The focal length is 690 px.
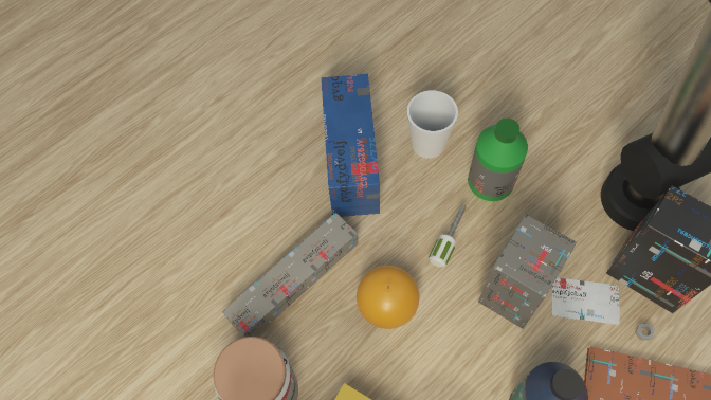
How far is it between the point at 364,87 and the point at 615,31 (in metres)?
0.44

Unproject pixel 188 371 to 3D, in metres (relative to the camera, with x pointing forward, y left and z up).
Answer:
(0.898, 0.218, -0.225)

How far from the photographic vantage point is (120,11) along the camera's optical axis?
1.17 meters

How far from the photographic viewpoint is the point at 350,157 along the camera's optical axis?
0.92 meters

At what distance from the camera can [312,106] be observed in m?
1.07

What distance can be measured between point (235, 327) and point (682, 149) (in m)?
0.59

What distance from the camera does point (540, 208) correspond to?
0.98 m

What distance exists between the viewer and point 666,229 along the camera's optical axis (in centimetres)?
79.2

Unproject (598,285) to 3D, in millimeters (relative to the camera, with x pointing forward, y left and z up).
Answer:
(933, -324, -114)

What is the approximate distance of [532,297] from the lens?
2.657 feet

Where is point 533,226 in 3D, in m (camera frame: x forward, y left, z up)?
(0.825, -0.211, -0.032)

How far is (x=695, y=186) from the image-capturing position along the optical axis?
99.3cm

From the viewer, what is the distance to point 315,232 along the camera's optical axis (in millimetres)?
935

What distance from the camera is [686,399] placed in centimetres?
85.7

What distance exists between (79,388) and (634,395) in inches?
27.70

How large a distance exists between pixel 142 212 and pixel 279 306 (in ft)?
0.86
